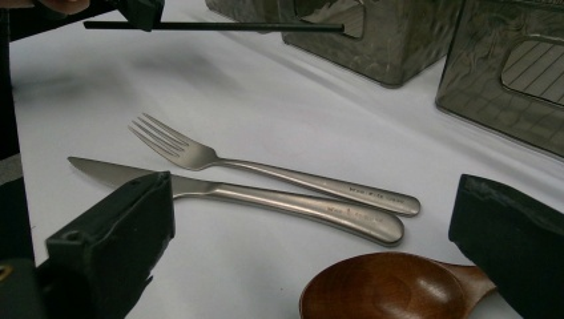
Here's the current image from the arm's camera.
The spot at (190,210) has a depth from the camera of 17.4 centimetres.
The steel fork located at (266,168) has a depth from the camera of 18.6 centimetres.
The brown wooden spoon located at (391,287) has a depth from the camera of 12.4 centimetres.
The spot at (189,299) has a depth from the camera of 13.8 centimetres.
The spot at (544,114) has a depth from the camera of 15.5 centimetres.
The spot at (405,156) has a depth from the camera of 18.0 centimetres.
